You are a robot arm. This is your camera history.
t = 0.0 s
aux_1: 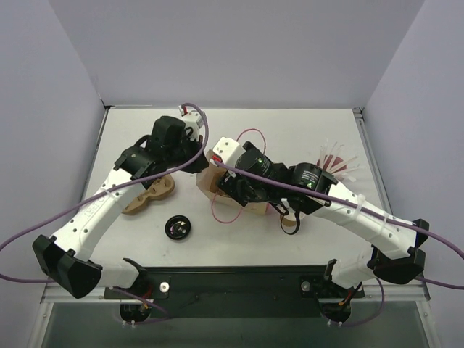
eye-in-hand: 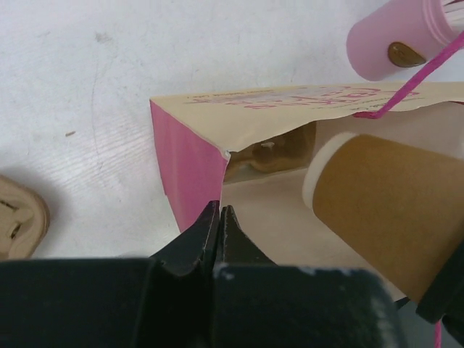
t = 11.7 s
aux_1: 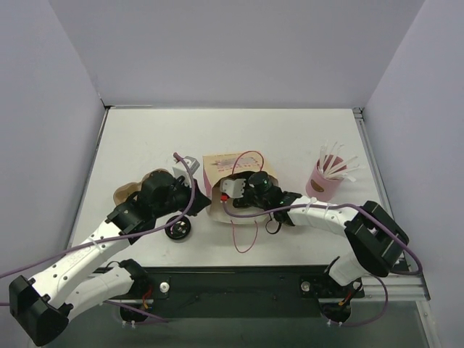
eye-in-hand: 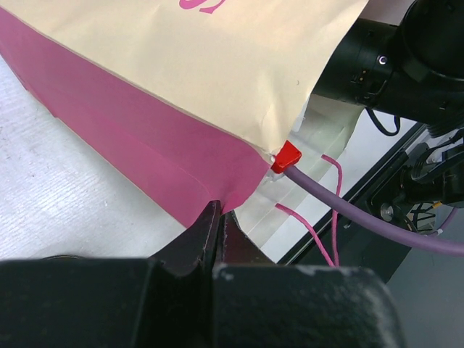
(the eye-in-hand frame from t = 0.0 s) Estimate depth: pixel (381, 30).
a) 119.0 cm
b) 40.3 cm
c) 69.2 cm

b)

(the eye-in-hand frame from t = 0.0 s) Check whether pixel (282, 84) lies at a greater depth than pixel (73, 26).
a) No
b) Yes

b)

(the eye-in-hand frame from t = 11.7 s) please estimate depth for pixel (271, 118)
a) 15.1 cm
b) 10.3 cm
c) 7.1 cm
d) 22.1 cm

b)

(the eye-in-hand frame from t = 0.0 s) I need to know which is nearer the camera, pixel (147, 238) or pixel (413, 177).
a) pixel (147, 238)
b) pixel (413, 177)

b)

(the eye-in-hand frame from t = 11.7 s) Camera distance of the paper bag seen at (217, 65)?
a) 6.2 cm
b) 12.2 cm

b)

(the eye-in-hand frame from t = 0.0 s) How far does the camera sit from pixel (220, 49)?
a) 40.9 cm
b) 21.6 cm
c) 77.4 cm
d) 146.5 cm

a)

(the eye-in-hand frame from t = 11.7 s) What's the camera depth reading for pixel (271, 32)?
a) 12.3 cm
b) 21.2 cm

a)

